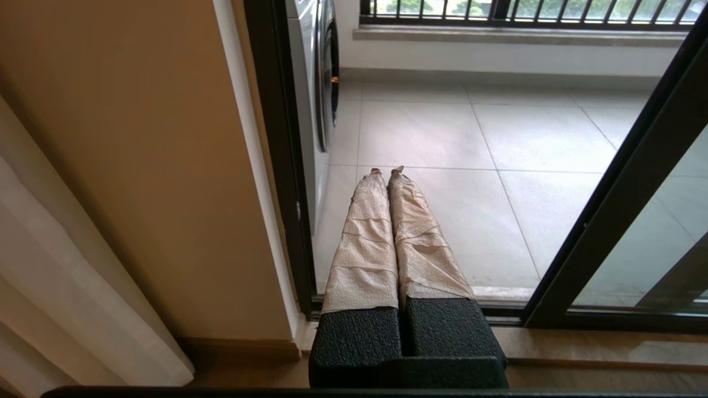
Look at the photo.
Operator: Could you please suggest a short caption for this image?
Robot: A robot gripper at the doorway of a tiled balcony.
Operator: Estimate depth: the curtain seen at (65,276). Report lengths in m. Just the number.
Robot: 0.69
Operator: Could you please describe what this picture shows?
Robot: A black gripper with two tape-wrapped fingers points through an open sliding door toward a tiled balcony with a front-loading machine on the left and a railing at the far side.
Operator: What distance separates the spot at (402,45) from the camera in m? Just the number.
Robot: 2.34
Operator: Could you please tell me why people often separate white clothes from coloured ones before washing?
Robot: It helps keep dye from the coloured clothes from staining the white ones.
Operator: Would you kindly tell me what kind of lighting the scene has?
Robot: Natural daylight from outside.
